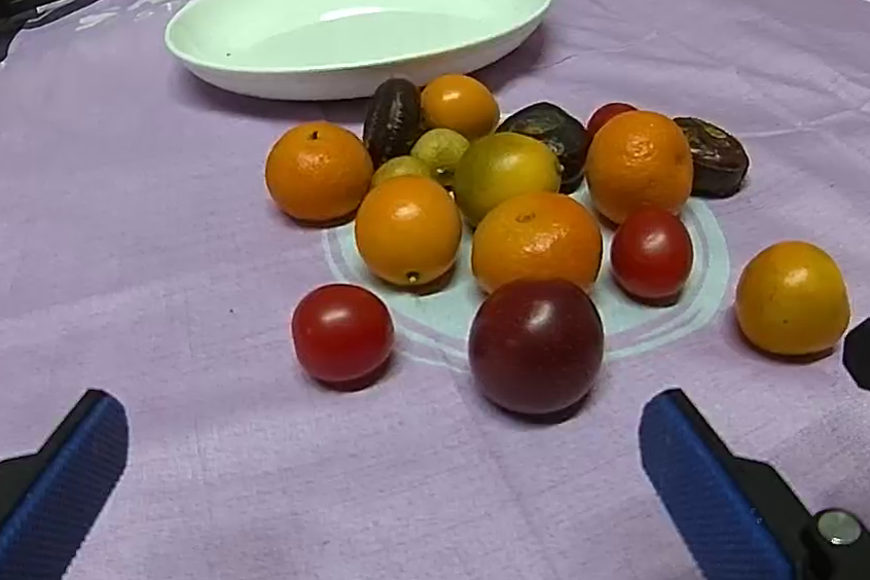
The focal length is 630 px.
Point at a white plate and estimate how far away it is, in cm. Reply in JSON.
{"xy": [331, 26], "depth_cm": 43.5}
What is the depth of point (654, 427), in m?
0.10
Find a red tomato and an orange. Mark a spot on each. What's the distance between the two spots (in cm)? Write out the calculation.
Red tomato: pixel (342, 328), depth: about 17.9 cm
Orange: pixel (543, 234), depth: about 18.9 cm
Offset in the image plane: about 6.6 cm
Depth offset = 18.9 - 17.9 = 1.0 cm
Straight-line distance = sqrt(offset in the image plane^2 + depth offset^2) = sqrt(6.6^2 + 1.0^2) = 6.7 cm
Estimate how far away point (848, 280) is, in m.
0.19
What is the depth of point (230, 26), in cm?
43.4
